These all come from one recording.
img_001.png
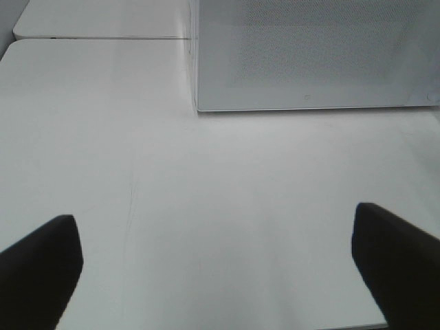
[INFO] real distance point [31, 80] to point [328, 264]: 22.1in
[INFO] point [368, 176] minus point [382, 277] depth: 15.2in
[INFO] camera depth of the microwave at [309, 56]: 19.2in
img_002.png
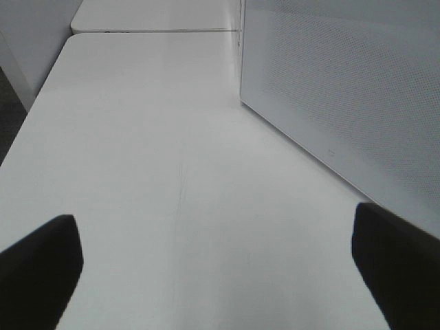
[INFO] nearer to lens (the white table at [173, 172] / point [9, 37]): The white table at [173, 172]
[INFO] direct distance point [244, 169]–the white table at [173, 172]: 3.9in
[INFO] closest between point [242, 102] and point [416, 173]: Point [416, 173]
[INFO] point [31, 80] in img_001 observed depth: 23.6in
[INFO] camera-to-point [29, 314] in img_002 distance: 3.6in
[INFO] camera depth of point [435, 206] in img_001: 18.1in
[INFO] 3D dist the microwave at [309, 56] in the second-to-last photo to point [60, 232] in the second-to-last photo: 17.8in
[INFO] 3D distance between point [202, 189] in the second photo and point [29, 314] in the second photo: 14.2in
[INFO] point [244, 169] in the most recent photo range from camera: 18.6in
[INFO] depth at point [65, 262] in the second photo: 4.3in
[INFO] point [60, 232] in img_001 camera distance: 4.2in
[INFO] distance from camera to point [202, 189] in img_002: 17.7in
